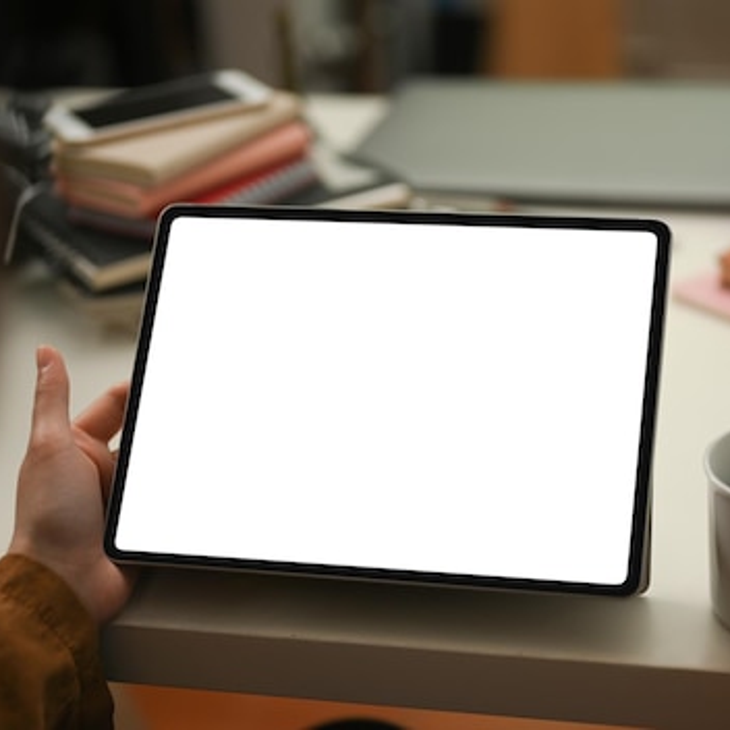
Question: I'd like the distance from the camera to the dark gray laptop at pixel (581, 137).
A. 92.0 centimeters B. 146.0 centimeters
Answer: B

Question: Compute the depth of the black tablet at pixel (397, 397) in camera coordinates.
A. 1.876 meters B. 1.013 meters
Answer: B

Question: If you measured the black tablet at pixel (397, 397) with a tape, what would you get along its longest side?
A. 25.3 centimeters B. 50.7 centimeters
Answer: A

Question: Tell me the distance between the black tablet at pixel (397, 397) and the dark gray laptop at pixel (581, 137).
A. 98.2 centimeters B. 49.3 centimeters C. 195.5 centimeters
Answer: B

